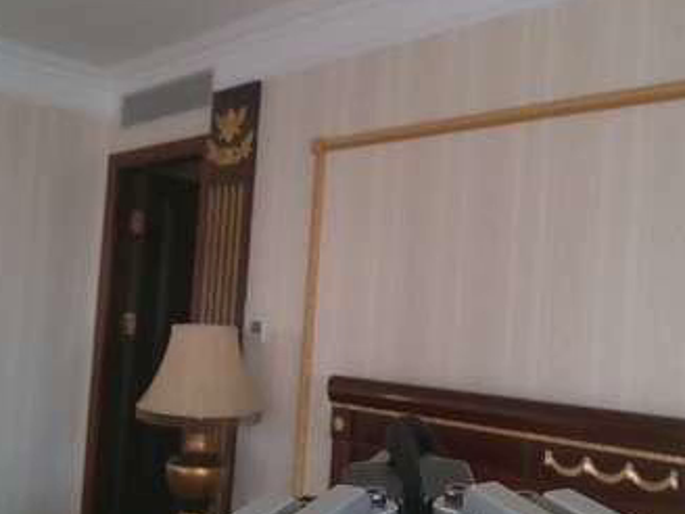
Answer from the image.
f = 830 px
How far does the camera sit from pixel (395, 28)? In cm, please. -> Close to 263.8 centimeters.
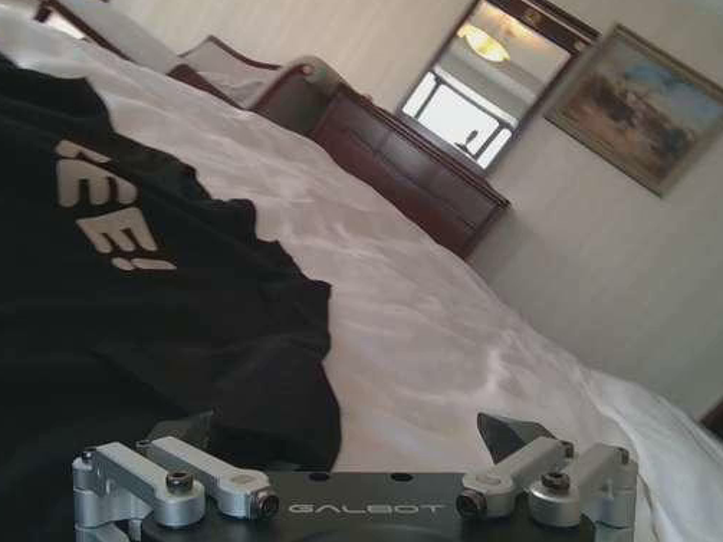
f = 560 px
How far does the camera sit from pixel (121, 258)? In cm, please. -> Close to 35.4 centimeters.
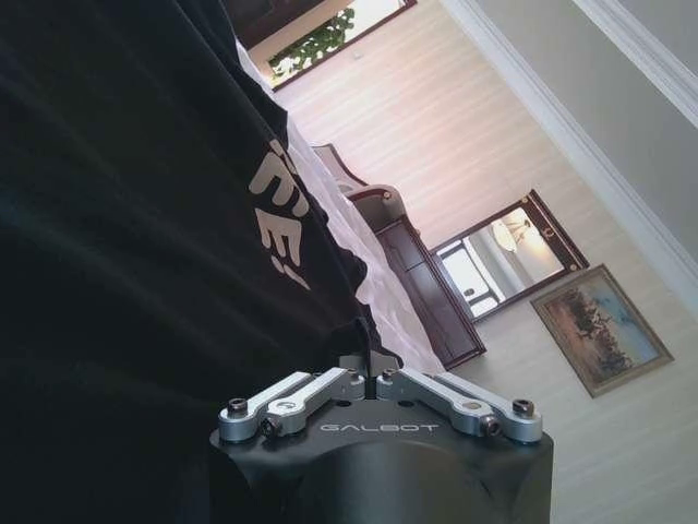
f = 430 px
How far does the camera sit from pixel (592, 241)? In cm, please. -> Close to 319.9 centimeters.
